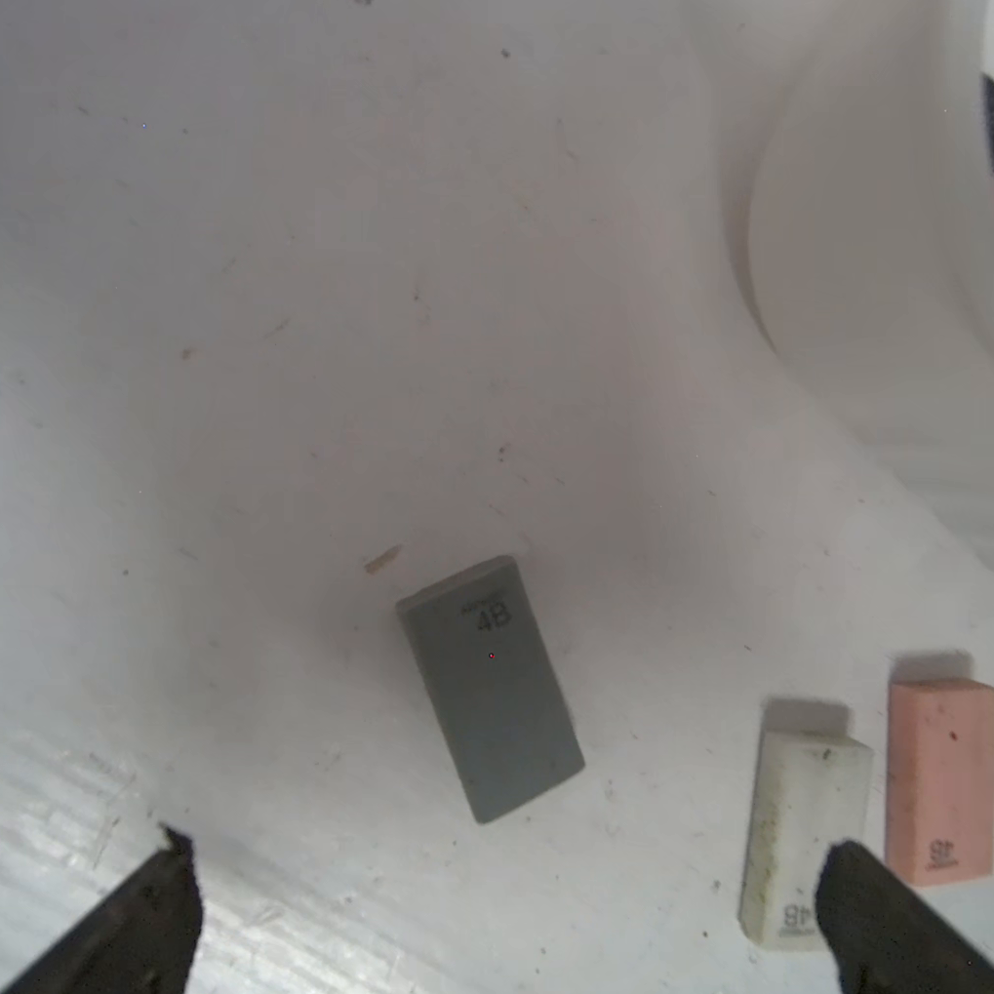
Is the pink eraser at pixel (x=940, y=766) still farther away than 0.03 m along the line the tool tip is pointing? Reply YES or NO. YES
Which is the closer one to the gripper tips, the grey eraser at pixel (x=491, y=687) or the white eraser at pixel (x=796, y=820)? the grey eraser
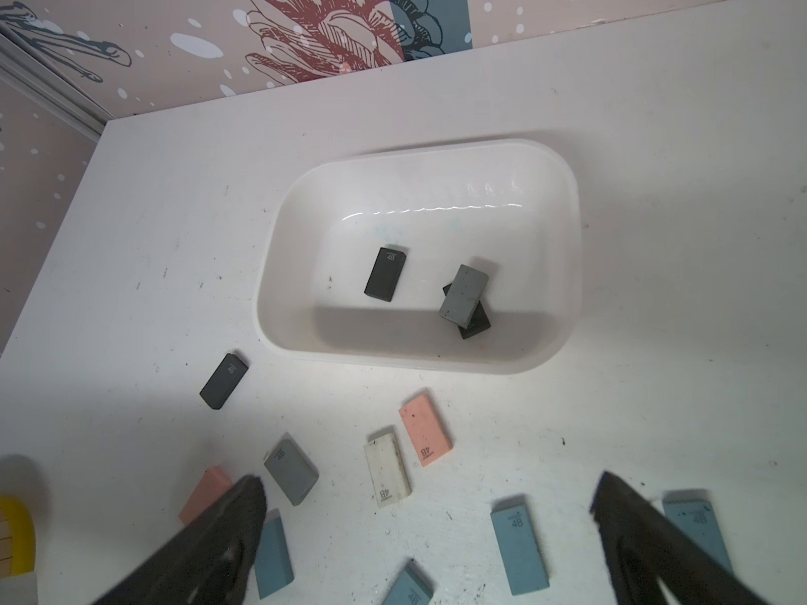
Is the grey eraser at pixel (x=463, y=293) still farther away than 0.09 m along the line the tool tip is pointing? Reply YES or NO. YES
